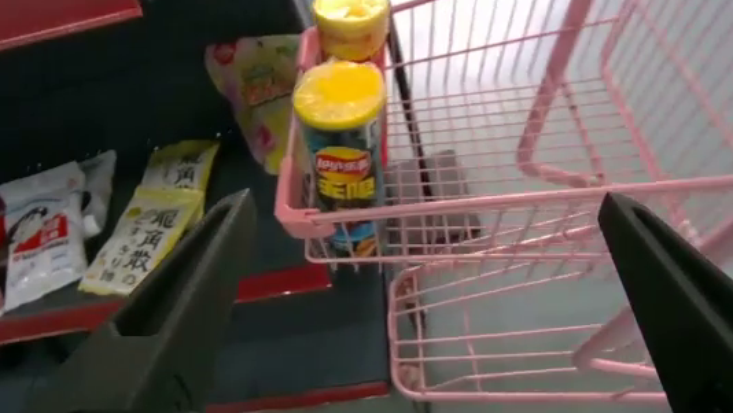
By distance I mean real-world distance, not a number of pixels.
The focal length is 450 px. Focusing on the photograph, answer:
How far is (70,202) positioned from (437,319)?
0.77 m

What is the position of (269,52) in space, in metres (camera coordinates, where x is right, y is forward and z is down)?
(-0.132, 0.634, -0.211)

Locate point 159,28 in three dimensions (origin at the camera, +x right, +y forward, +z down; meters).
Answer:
(-0.290, 0.658, -0.251)

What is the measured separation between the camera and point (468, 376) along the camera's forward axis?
0.97m

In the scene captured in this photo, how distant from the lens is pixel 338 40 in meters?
0.41

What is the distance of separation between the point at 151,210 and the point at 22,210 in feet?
0.71

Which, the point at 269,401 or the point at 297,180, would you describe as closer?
the point at 297,180

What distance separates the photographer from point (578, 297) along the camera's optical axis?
1.03 metres

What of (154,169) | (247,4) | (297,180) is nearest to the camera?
(297,180)

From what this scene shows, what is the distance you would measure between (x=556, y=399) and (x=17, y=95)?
40.78 inches

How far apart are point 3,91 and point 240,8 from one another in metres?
0.41

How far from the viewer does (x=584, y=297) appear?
102.7 cm

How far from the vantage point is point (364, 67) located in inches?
13.24

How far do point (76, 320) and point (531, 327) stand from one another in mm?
882

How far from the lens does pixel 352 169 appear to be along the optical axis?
1.179 feet

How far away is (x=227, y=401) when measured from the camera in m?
0.94

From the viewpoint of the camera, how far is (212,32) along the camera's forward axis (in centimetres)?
66.5

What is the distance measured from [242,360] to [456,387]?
18.19 inches

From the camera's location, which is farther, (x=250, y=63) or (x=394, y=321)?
(x=394, y=321)

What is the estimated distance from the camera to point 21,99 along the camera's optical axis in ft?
2.43

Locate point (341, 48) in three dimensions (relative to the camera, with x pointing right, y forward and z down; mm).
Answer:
(-23, 421, -145)

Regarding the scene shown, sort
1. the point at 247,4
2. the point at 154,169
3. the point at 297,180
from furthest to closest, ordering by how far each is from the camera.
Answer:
the point at 154,169, the point at 247,4, the point at 297,180

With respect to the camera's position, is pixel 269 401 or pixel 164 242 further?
pixel 269 401
